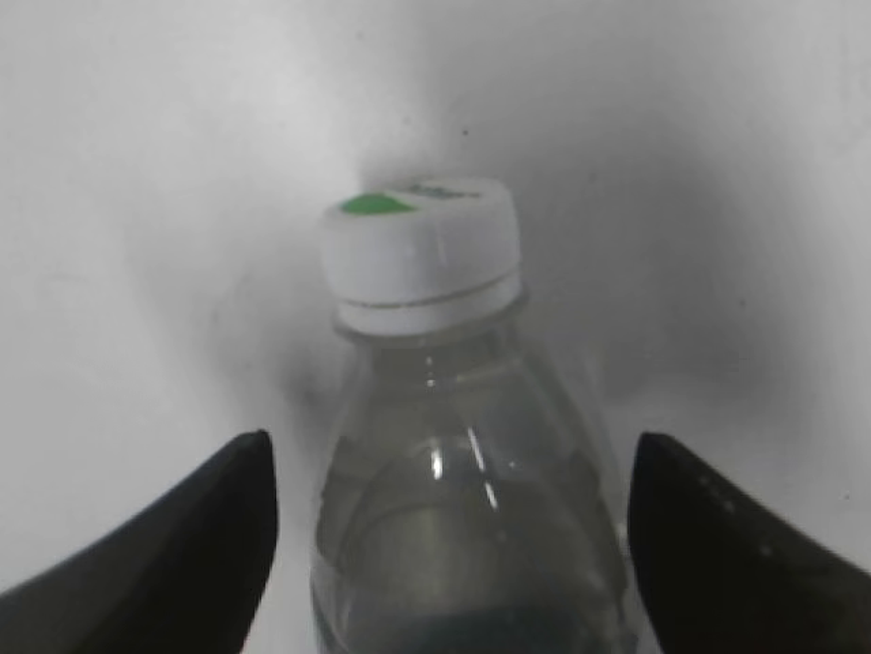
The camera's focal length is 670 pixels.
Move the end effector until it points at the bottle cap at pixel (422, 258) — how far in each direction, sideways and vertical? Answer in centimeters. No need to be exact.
Lining up the fingers on the bottle cap at pixel (422, 258) means moving them 0 cm to the left and 4 cm up.
